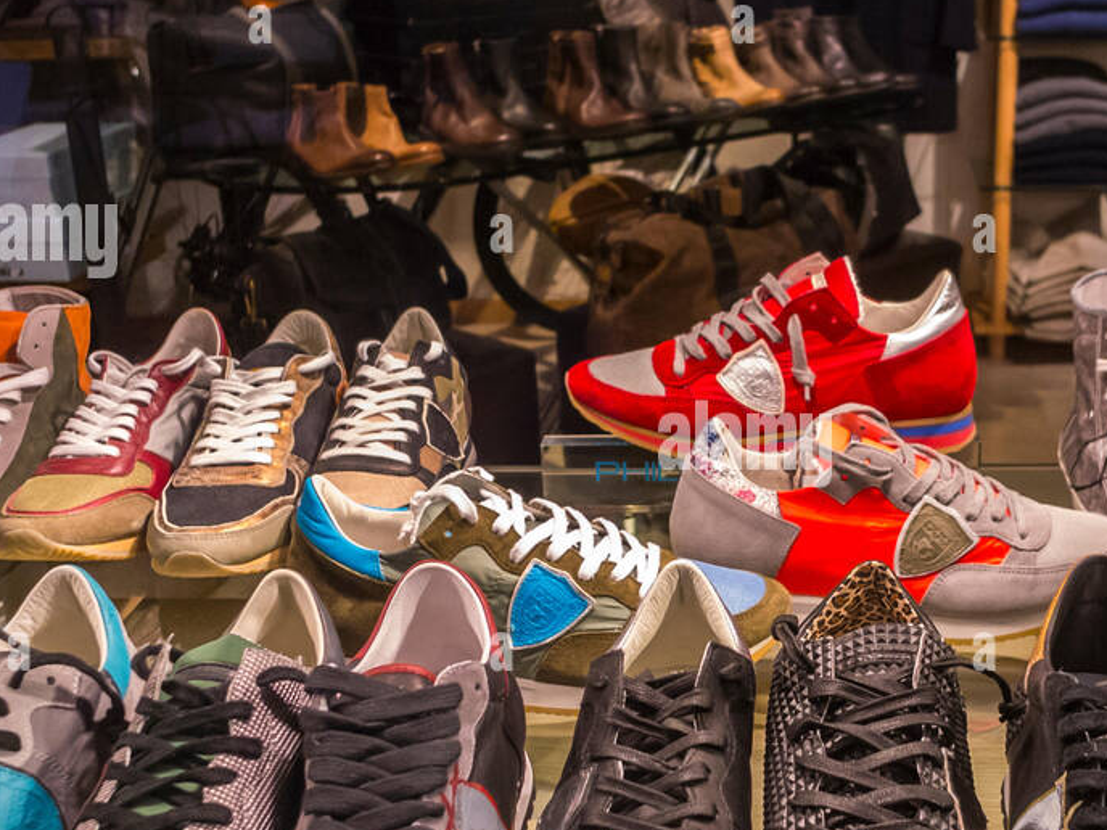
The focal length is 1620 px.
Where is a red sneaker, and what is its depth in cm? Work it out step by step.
Position in the image: (795, 365)
Edge pixels: (570, 391), (975, 345)
Size in the image = √((975 − 570)² + (391 − 345)²) = 408 px
Real size ≈ 27.8 cm
Depth = focal length × real size ÷ size in the image = 1620 × 27.8 ÷ 408 = 110.4 cm
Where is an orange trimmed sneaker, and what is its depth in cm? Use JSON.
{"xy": [885, 525], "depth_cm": 93.7}
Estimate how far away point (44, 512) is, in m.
0.885
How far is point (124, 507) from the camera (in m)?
0.908
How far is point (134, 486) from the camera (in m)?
0.921
